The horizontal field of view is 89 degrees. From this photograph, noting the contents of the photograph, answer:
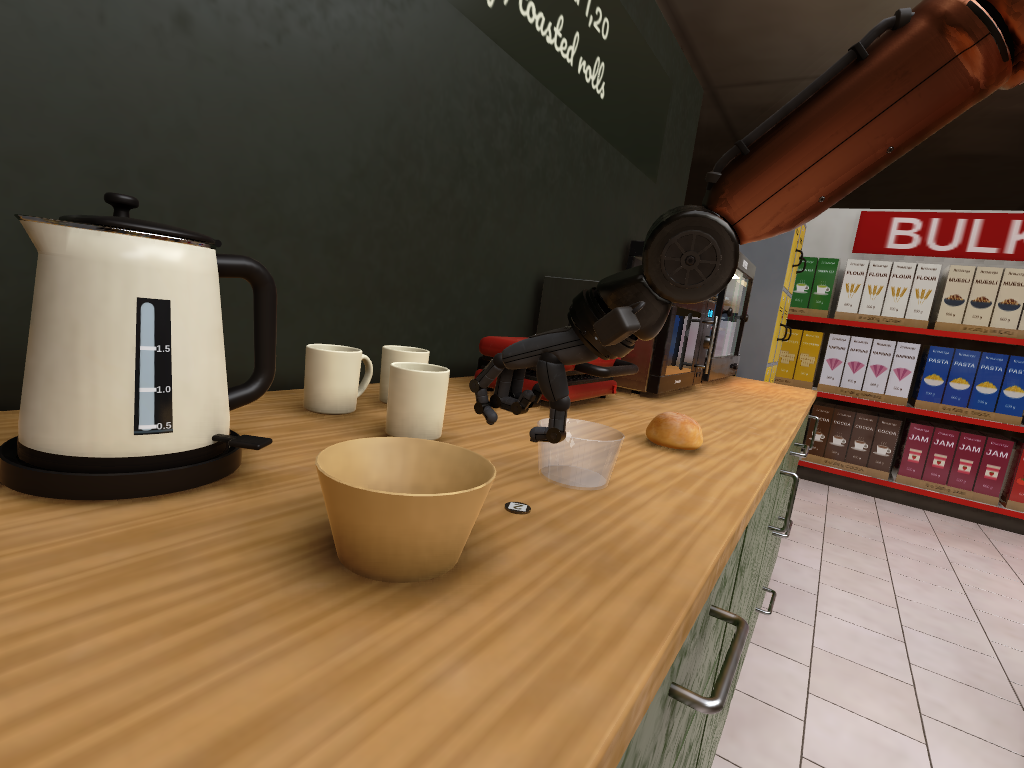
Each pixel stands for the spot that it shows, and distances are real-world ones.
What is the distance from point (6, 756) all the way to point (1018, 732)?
2.396m

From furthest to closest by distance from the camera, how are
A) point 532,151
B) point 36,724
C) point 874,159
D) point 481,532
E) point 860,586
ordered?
point 860,586 > point 532,151 > point 481,532 > point 874,159 > point 36,724

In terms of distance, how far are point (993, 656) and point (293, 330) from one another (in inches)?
106.57

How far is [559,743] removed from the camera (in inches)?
9.33

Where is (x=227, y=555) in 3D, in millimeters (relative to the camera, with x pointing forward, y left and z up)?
(355, 195, -118)

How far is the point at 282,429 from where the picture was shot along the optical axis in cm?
66.0

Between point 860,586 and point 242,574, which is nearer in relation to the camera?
point 242,574

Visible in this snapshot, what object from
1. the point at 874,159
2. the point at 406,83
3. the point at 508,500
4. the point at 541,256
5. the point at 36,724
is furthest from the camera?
the point at 541,256

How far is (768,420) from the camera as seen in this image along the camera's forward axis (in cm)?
125.5

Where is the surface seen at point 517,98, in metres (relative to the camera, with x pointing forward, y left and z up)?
(1.281, -0.014, 0.706)

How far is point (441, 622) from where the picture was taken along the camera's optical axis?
1.028 ft

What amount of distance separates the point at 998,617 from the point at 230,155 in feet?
10.757

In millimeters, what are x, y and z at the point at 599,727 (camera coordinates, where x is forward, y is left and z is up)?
(249, -42, -165)

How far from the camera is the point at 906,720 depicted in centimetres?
156.2

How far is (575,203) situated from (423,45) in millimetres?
735

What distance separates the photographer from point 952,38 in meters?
0.299

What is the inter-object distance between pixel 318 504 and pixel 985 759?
2.028 m

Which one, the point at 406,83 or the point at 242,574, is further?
the point at 406,83

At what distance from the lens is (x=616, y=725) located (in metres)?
0.253

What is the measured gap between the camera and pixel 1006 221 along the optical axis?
3718 millimetres

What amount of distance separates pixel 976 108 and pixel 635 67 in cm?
462.5

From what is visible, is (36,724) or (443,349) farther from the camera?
(443,349)

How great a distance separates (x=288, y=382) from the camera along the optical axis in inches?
35.28
